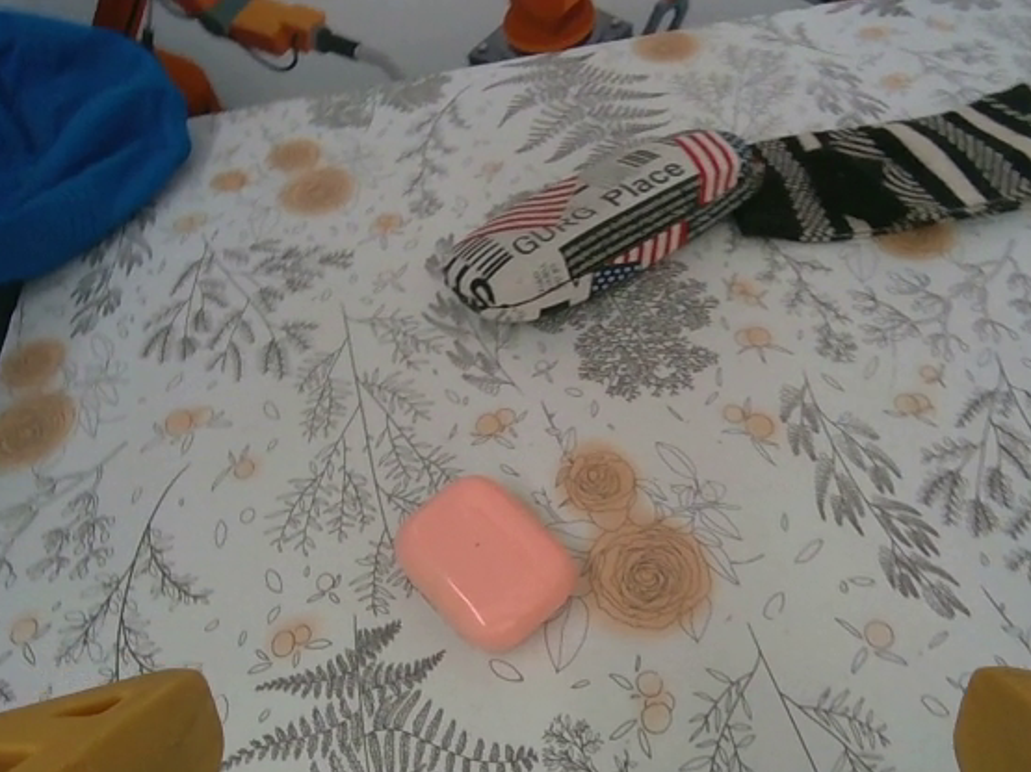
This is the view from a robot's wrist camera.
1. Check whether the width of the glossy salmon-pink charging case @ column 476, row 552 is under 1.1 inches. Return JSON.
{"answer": false}
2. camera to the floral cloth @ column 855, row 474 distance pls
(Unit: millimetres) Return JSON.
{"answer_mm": 273}
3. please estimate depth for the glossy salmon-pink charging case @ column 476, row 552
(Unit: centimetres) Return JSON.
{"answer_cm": 24}
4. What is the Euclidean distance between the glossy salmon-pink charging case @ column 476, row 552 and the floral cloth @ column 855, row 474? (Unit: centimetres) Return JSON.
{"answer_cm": 14}
